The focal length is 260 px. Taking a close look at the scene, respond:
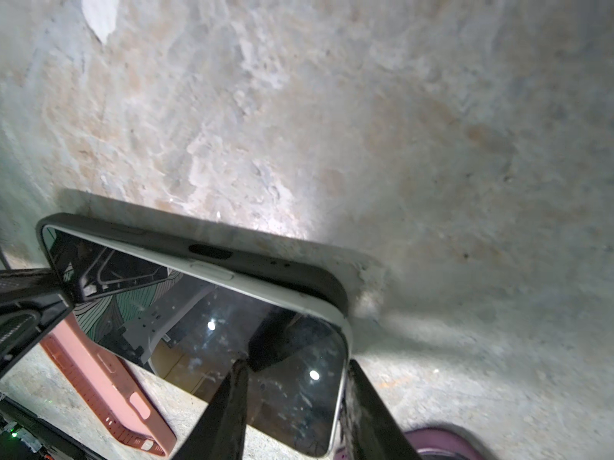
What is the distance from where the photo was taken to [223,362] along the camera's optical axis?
102 millimetres

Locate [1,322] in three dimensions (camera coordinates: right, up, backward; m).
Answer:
(-0.138, -0.039, -0.110)

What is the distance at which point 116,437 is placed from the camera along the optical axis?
0.22 meters

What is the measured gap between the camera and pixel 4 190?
134 mm

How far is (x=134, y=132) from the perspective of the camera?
0.300ft

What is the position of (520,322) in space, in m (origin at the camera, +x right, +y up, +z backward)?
(0.061, -0.025, -0.078)

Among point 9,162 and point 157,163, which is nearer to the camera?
point 157,163

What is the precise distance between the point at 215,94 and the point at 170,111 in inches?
0.76

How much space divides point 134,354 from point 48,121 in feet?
0.35

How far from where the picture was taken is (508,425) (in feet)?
0.31

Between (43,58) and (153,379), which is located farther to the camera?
(153,379)

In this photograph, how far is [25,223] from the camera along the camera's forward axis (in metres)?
0.14

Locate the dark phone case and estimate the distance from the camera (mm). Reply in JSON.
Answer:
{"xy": [293, 277], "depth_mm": 87}

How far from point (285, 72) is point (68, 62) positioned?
0.277 feet

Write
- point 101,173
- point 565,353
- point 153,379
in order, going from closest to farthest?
point 565,353 < point 101,173 < point 153,379

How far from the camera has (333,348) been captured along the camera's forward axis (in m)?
0.08

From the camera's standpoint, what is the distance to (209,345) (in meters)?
0.10

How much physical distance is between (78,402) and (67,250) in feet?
0.76
